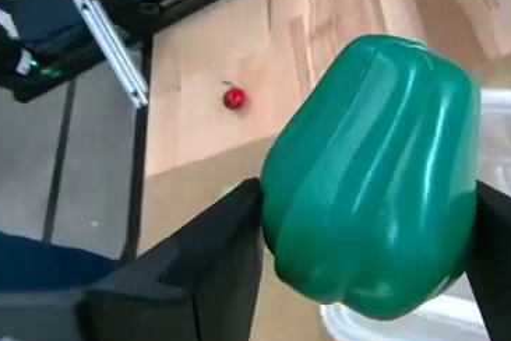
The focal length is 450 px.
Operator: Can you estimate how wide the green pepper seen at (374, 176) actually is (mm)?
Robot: 45
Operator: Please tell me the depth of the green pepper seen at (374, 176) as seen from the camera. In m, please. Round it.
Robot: 0.09
